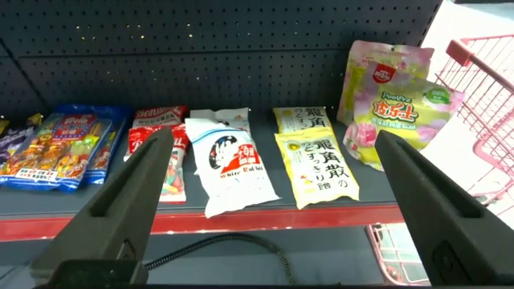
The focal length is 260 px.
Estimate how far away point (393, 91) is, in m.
0.465
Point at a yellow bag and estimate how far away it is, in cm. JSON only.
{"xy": [317, 164], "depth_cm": 50.5}
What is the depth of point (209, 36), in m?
0.519
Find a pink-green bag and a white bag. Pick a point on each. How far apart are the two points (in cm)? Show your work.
Pink-green bag: pixel (393, 100), depth: about 45.9 cm
White bag: pixel (233, 164), depth: about 47.2 cm
Gap in the image plane: about 30.4 cm
Depth gap = 47.2 - 45.9 = 1.3 cm
Distance = sqrt(gap in the image plane^2 + depth gap^2) = sqrt(30.4^2 + 1.3^2) = 30.4 cm
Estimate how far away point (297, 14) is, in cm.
50.0
